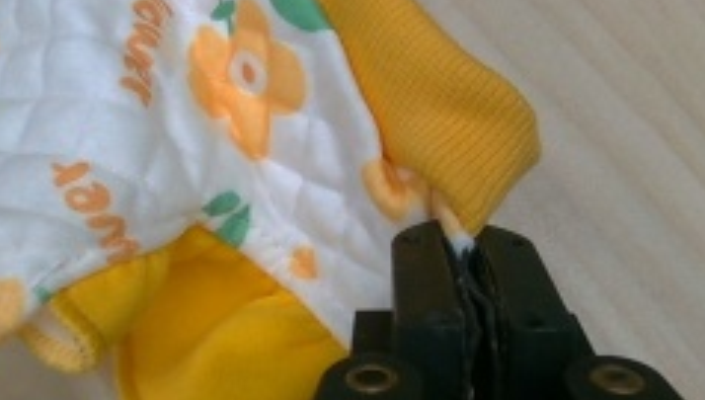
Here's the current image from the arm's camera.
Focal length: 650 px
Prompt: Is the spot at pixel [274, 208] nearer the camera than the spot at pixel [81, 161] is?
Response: no

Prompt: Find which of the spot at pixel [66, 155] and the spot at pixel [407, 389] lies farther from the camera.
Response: the spot at pixel [66, 155]

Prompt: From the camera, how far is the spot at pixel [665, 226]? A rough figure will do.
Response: roughly 6 inches

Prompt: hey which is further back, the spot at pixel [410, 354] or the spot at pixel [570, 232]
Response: the spot at pixel [570, 232]

